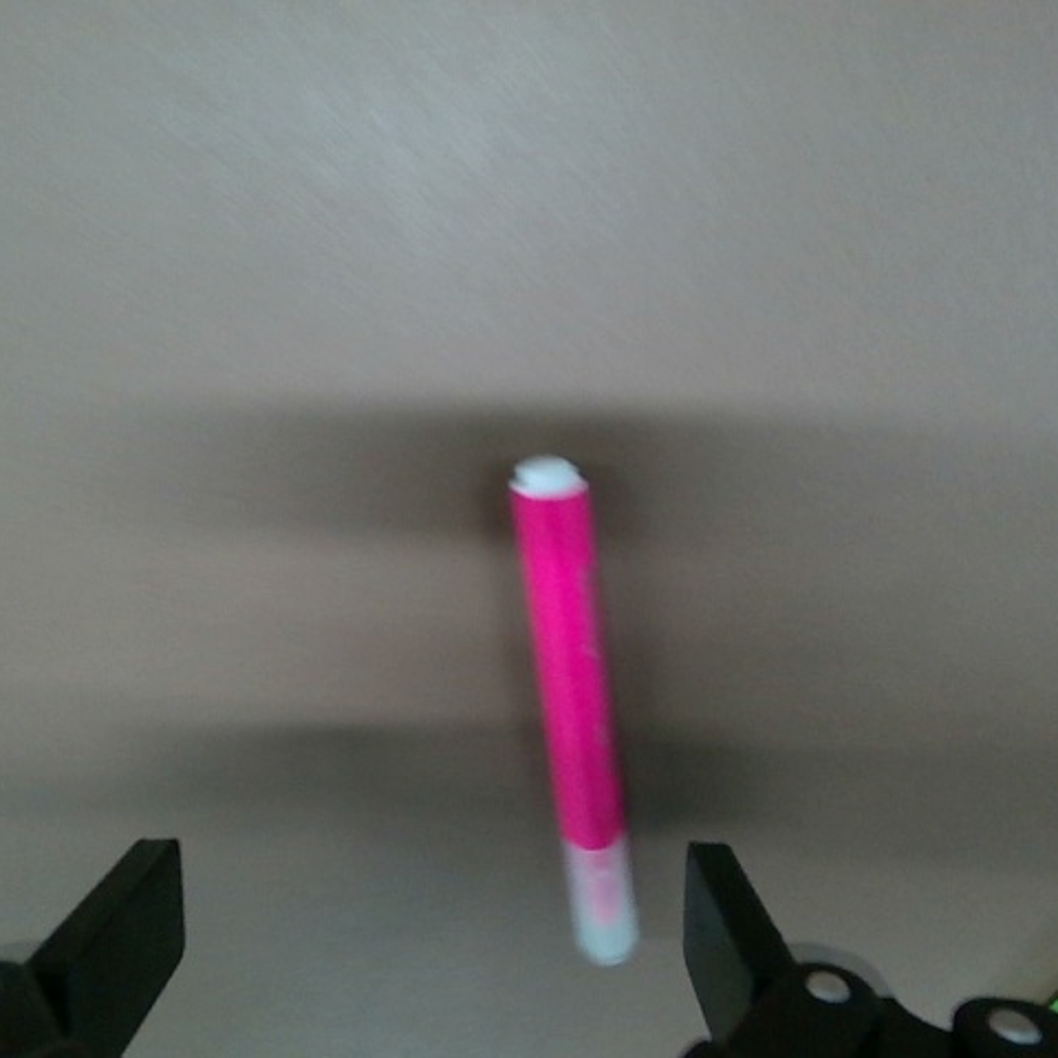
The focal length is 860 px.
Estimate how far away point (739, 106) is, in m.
0.176
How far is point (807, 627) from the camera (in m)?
0.207
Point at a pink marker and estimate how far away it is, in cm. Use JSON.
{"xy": [549, 486], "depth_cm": 19.0}
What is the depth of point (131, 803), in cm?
22.1
